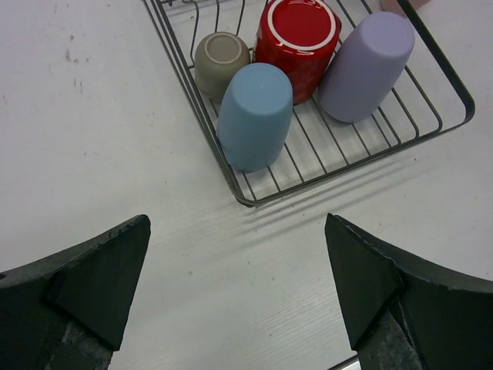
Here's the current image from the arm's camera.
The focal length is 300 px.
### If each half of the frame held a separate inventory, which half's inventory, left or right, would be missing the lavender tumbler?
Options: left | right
left

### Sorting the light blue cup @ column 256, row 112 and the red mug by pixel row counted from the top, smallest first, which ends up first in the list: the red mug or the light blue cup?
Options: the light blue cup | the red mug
the red mug

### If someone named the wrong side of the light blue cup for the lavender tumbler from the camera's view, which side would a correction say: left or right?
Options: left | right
right

